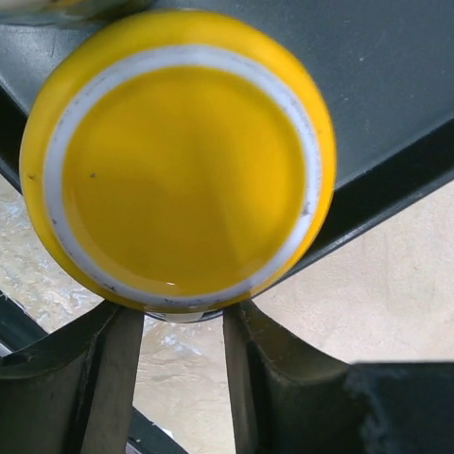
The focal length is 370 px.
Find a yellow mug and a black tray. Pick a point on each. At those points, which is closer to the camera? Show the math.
Yellow mug: pixel (183, 180), depth: about 8.8 cm
Black tray: pixel (424, 85), depth: about 17.4 cm
Compare the depths: 8.8 < 17.4
Closer: yellow mug
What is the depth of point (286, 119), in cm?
8.3
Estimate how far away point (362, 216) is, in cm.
17.9
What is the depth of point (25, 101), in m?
0.154
